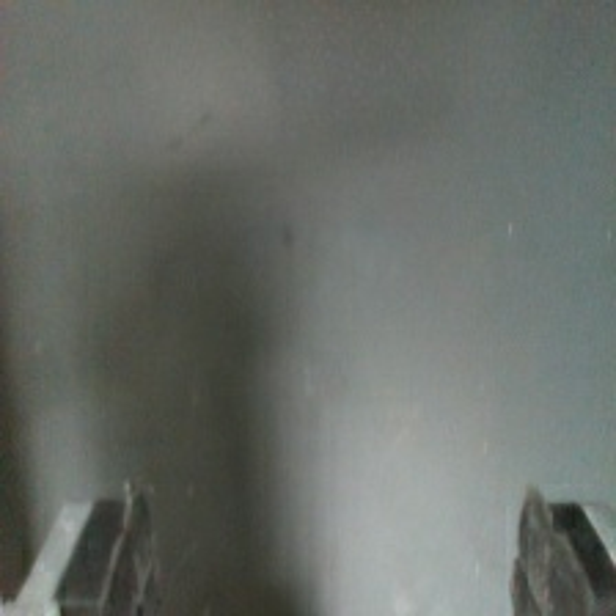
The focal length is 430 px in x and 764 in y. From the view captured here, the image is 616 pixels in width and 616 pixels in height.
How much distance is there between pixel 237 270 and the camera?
5.29 inches

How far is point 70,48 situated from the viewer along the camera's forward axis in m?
0.121

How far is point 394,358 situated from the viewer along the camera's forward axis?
144mm

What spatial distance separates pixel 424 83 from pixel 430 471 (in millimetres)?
73

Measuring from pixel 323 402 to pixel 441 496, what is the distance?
0.155 ft

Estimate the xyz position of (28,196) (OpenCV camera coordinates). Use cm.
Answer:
(-8.2, -1.7, 12.6)

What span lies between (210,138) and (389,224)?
0.057m

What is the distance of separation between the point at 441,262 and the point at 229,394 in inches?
2.86

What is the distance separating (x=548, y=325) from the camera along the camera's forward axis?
148 millimetres

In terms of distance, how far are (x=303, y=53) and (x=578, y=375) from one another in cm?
11.3

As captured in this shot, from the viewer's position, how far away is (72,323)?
0.434 feet

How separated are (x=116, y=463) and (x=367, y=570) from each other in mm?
87

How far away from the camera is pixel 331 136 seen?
0.131 m

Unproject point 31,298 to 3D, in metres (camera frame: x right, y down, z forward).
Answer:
(-0.084, -0.001, 0.130)

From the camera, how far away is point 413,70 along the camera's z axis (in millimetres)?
131

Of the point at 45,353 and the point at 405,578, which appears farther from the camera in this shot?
the point at 405,578

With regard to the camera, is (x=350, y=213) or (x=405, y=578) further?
(x=405, y=578)

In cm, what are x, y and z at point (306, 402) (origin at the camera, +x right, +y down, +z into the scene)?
(-0.2, 1.9, 14.3)

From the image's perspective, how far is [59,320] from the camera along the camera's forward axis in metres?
0.132

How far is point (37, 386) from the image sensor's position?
0.134 metres
